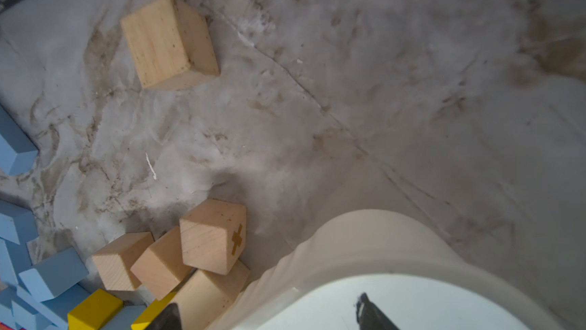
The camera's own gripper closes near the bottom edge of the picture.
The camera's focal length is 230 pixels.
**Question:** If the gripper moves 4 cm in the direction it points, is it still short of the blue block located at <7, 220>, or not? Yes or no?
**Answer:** Yes

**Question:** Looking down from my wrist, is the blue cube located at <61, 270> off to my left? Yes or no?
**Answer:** Yes

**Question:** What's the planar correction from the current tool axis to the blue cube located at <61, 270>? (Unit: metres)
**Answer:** To line the gripper up with the blue cube located at <61, 270> in its own frame, it should move 0.189 m to the left and 0.067 m down.

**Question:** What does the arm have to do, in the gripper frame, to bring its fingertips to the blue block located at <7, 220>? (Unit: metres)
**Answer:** You'd move 0.241 m to the left, 0.032 m down and 0.107 m forward.

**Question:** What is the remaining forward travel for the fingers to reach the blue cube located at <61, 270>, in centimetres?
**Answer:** Approx. 8.7 cm.

